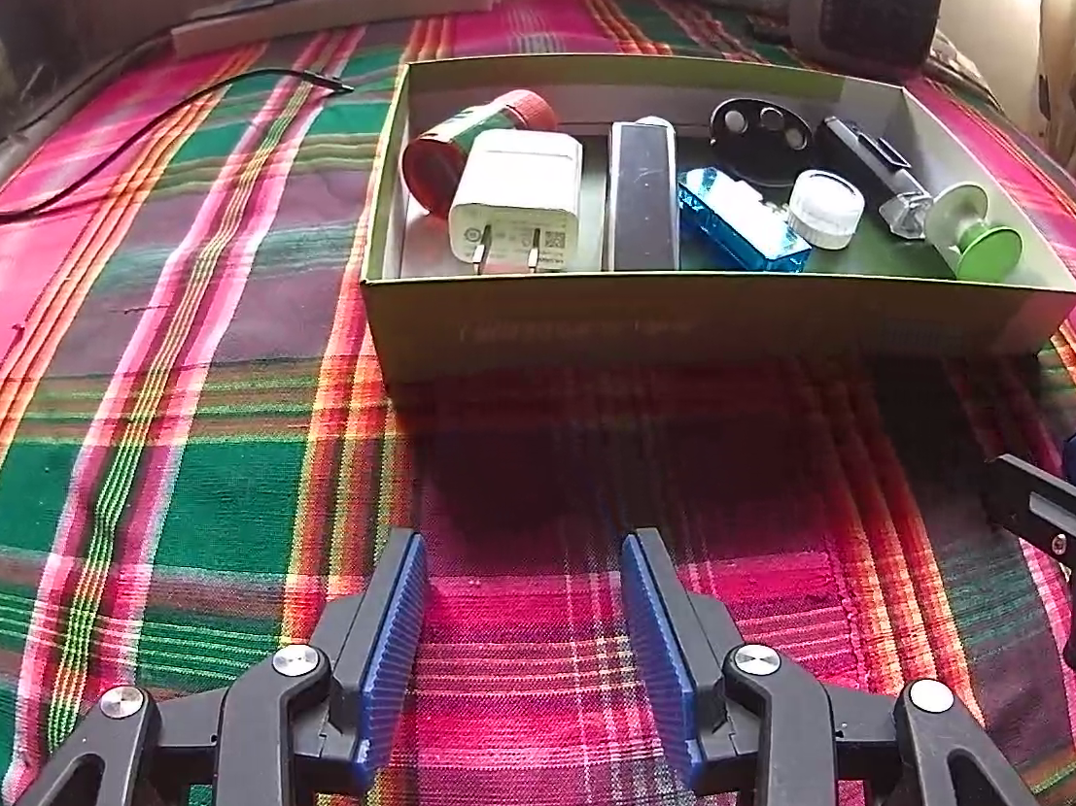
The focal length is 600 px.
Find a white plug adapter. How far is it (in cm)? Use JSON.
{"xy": [515, 198], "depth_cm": 14.4}
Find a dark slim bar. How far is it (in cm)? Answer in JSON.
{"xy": [642, 193], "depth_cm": 17.1}
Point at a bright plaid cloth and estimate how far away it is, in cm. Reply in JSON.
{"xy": [131, 412], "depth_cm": 15.3}
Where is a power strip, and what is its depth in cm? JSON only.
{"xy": [336, 9], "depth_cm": 36.6}
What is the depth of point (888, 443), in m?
0.15
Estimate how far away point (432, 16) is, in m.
0.38
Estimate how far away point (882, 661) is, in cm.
10.9
